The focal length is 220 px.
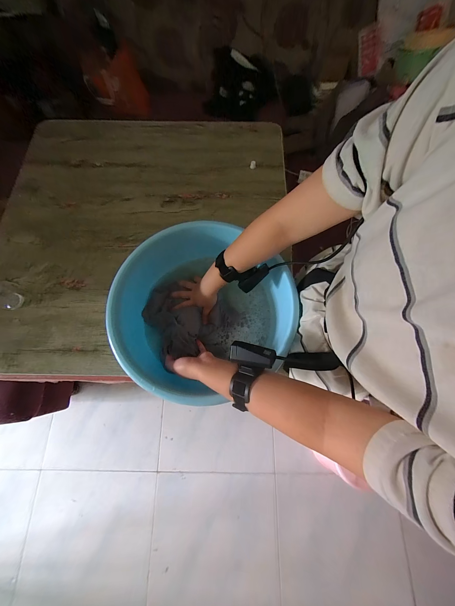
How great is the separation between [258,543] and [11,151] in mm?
2578

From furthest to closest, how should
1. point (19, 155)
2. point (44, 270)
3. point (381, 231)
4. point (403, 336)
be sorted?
1. point (19, 155)
2. point (44, 270)
3. point (381, 231)
4. point (403, 336)

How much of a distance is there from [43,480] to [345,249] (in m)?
1.80

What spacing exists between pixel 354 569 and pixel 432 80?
183.2 cm

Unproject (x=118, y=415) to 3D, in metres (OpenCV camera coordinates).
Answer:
(-0.642, 0.664, 1.273)

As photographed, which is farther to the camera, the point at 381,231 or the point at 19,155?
the point at 19,155

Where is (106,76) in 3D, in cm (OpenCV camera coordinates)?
(-62.7, -117.7, 111.6)

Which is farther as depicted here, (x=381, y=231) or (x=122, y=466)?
(x=122, y=466)

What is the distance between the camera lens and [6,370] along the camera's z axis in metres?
0.56

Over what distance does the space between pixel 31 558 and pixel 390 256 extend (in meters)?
1.95

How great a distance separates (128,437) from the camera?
122.8 centimetres

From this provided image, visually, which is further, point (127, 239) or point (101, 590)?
point (101, 590)

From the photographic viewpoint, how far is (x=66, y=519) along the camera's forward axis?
3.692ft

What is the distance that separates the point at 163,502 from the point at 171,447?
0.927 ft

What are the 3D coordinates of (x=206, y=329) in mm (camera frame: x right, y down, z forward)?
(-52, 66, 540)

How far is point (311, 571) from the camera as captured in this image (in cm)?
109.7

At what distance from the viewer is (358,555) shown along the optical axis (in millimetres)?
1086

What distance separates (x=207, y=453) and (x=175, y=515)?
358mm

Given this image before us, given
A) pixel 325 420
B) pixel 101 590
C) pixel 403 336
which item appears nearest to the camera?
pixel 403 336

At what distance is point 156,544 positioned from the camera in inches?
44.60

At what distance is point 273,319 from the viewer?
52.6 cm

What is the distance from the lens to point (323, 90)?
67.04 inches

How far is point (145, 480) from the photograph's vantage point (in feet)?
4.02
